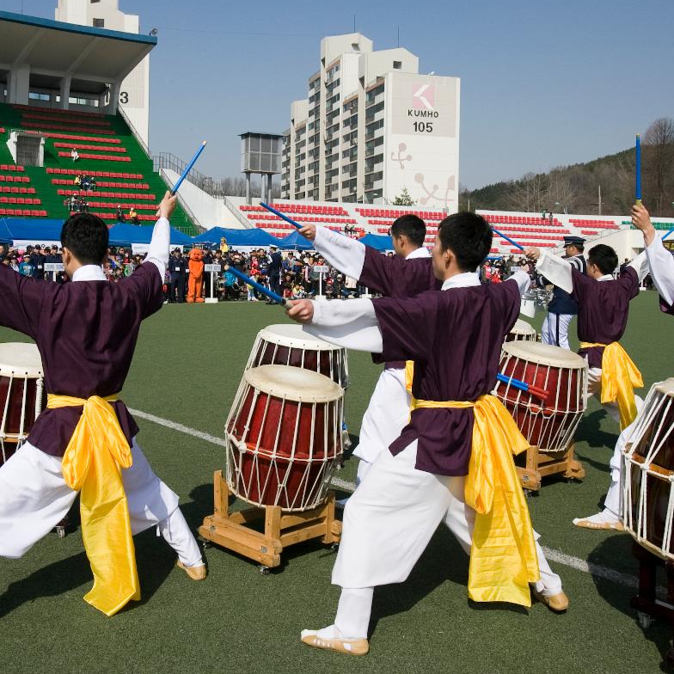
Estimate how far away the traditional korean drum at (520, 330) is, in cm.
666.4
